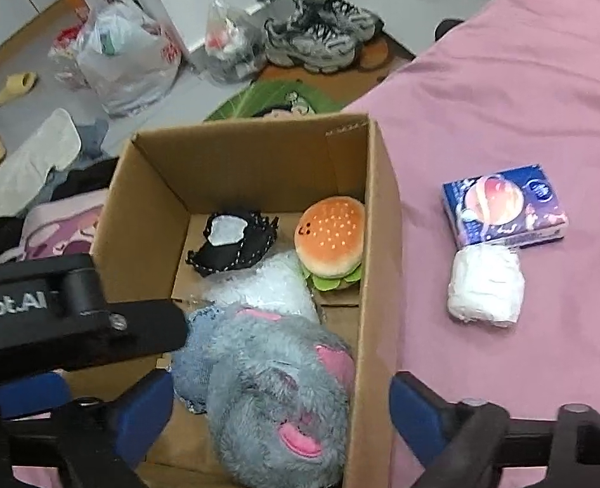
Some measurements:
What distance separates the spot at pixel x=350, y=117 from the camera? around 24.5cm
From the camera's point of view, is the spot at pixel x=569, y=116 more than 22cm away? yes
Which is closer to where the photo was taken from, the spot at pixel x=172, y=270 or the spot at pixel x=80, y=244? the spot at pixel x=172, y=270
